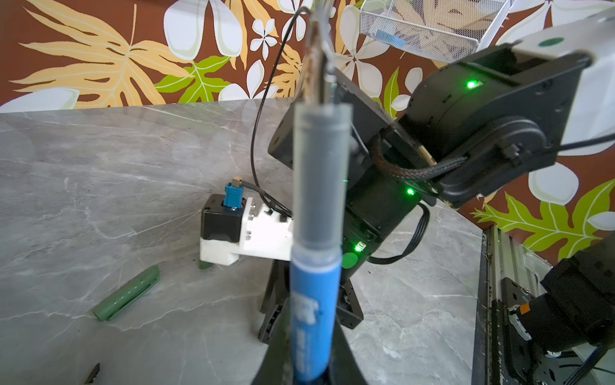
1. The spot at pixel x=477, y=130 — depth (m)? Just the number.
0.124
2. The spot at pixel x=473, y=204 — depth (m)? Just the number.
0.605
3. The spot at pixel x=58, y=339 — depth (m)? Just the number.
0.182
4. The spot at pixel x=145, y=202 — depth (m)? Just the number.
0.298
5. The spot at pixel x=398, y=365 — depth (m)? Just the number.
0.257
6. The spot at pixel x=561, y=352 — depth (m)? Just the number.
0.314
